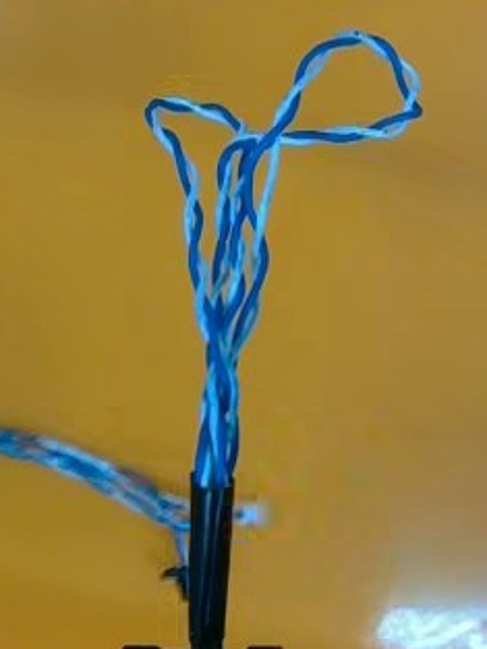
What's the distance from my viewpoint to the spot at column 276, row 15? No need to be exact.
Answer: 196 millimetres from the camera.
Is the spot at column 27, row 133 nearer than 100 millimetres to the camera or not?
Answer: Nope.
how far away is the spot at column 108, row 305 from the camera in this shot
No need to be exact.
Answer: Close to 221 millimetres.
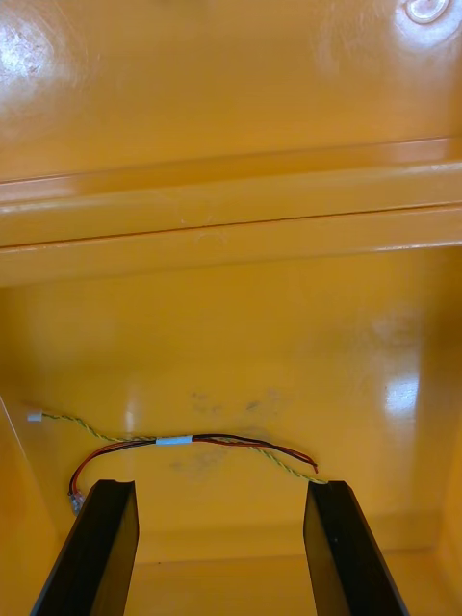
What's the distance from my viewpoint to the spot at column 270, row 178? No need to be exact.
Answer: 128 millimetres from the camera.
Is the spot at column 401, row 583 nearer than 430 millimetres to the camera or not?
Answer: Yep.
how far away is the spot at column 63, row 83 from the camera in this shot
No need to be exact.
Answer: Close to 172 millimetres.
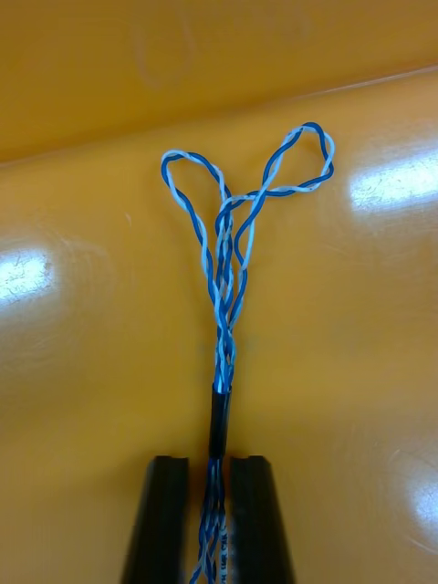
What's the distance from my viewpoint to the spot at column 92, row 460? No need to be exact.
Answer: 104 millimetres from the camera.
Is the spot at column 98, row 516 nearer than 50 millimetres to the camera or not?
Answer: Nope.
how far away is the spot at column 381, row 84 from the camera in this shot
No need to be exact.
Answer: Close to 98 millimetres.
